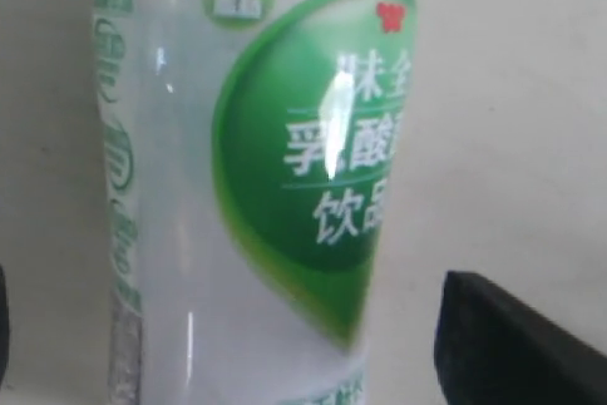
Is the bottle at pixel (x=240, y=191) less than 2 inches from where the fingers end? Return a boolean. true
